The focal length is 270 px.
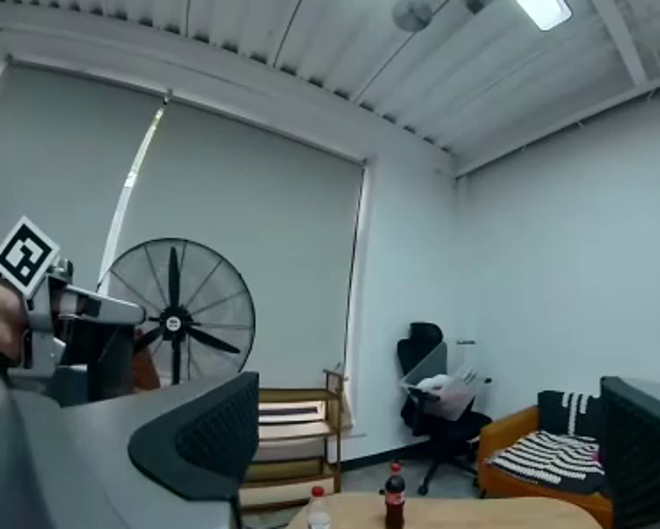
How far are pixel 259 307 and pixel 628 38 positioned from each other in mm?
2940

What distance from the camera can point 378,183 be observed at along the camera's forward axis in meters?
2.241

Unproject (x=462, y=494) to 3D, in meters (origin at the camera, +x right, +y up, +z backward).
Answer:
(0.718, -1.512, -1.288)

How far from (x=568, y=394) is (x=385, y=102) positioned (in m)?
2.710

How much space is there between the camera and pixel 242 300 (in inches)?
55.77

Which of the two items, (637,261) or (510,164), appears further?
(510,164)

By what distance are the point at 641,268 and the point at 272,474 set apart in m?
2.699

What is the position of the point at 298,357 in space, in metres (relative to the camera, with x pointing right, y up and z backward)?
(-0.241, -0.666, -1.959)

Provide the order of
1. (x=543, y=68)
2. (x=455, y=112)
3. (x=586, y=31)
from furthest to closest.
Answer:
(x=455, y=112)
(x=543, y=68)
(x=586, y=31)

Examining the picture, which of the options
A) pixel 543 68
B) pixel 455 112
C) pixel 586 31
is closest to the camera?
pixel 586 31

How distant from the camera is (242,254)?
6.388 ft

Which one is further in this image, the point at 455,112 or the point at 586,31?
the point at 455,112

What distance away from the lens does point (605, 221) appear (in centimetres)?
116.5

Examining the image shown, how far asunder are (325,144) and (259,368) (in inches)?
72.48

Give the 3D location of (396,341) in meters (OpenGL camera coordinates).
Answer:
(0.505, -0.624, -2.062)

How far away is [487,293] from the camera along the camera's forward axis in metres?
2.078

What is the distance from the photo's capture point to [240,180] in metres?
2.019

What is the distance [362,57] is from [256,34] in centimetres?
78.9

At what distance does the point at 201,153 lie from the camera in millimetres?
1939

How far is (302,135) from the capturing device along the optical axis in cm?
218.2

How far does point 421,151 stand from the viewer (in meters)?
2.374

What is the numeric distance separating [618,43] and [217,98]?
274.4cm

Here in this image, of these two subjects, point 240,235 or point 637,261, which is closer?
point 637,261
